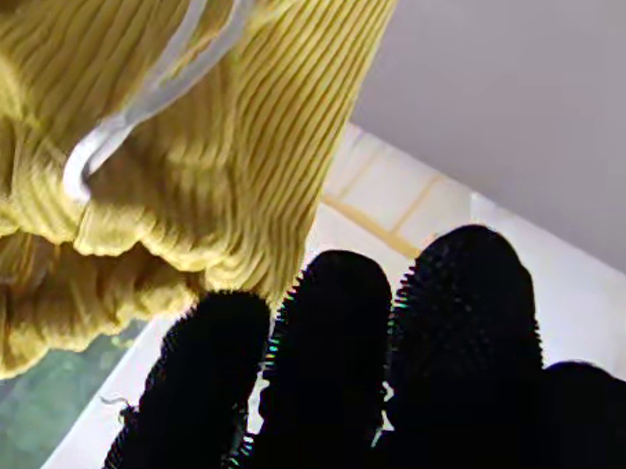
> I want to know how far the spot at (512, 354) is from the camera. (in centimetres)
11.3
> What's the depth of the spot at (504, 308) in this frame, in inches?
4.5
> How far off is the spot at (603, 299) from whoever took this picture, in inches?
22.7
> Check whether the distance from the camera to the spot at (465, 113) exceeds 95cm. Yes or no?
no
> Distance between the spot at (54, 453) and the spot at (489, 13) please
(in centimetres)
43.4
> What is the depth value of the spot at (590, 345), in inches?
22.5
